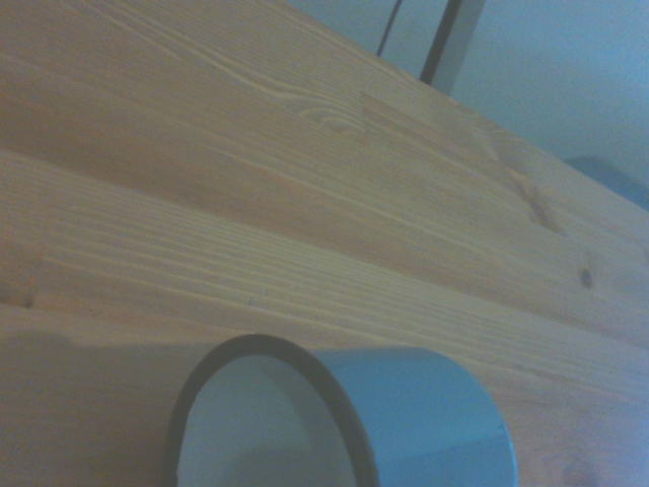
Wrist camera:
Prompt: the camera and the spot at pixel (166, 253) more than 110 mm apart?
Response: Yes.

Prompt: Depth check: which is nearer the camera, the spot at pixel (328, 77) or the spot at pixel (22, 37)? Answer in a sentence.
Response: The nearer one is the spot at pixel (22, 37).

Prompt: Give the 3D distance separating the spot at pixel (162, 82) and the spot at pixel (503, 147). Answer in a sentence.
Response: It comes to 294 mm.

